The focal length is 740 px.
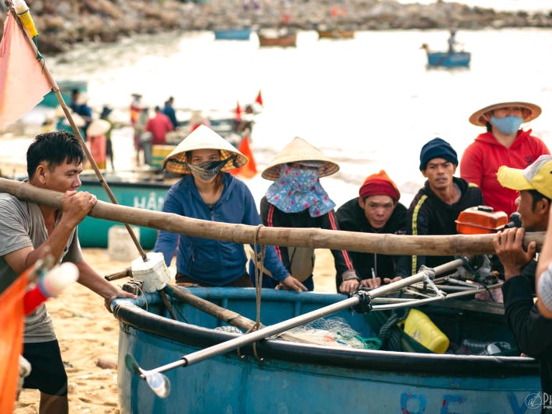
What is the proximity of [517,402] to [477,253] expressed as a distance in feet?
2.86

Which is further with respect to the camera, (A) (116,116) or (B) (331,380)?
(A) (116,116)

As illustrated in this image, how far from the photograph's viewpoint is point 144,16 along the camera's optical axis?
3060 inches

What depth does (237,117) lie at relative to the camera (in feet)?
64.6

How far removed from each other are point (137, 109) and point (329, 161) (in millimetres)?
15962

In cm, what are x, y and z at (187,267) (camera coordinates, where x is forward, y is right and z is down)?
(515, -62, 42)

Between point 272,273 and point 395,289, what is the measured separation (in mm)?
1255

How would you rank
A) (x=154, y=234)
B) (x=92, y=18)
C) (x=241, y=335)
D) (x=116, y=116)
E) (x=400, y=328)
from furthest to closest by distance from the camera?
(x=92, y=18)
(x=116, y=116)
(x=154, y=234)
(x=400, y=328)
(x=241, y=335)

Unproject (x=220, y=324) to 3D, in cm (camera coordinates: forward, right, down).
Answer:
(474, -36, 75)

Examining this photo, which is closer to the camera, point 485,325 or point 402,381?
point 402,381

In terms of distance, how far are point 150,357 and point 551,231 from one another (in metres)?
2.33

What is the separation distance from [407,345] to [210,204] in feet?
5.24

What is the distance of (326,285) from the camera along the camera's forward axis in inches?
360

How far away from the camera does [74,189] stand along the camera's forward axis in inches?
149

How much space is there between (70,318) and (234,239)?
3945 millimetres

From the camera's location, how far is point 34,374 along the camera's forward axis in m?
3.79

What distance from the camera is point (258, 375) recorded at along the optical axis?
3.77 m

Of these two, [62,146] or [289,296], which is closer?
[62,146]

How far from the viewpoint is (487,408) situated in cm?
365

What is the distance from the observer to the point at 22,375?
273 centimetres

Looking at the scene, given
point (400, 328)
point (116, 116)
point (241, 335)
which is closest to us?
point (241, 335)

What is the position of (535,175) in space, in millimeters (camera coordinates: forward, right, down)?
(3084, 1079, -129)

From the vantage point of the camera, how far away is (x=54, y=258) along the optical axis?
11.6 ft
